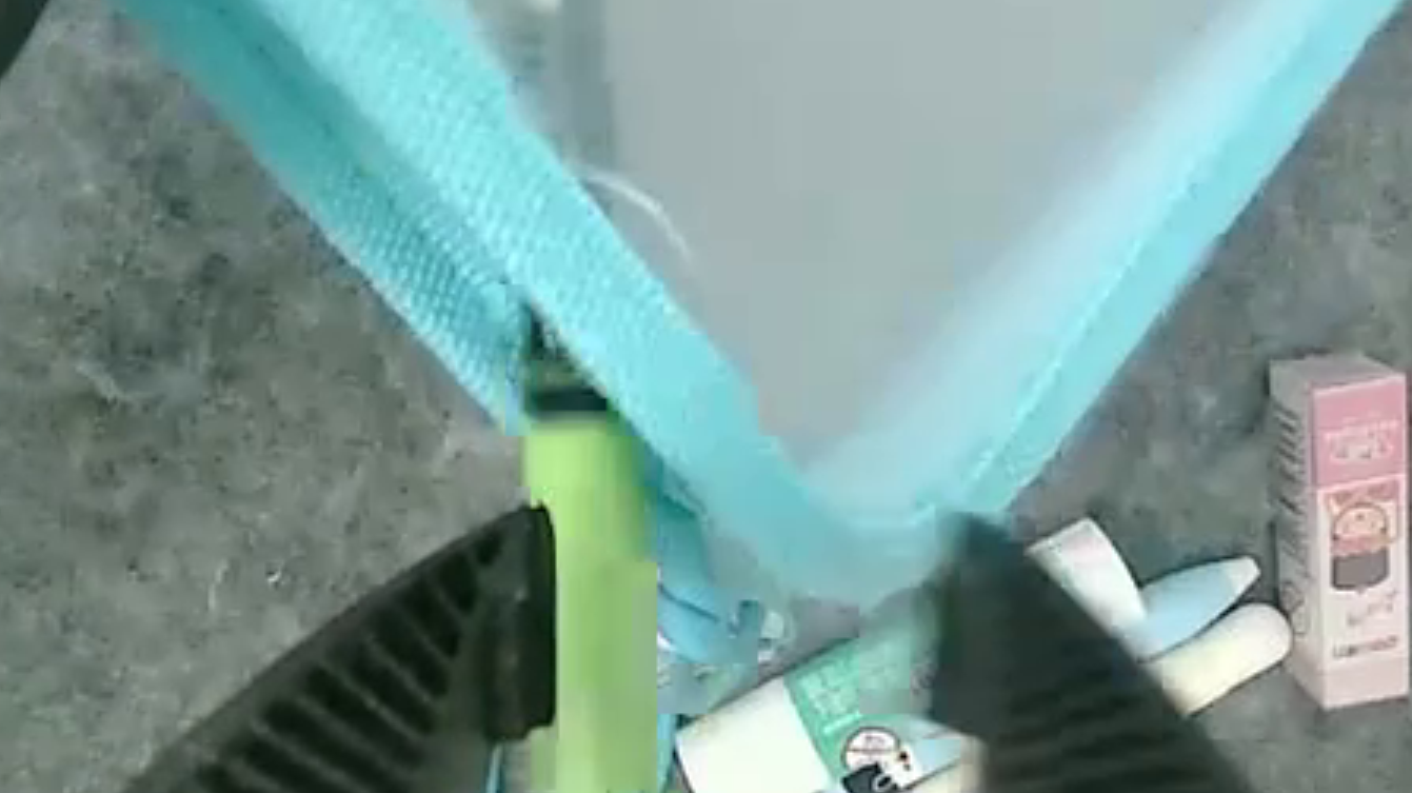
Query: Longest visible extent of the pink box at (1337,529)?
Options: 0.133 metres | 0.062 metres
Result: 0.062 metres
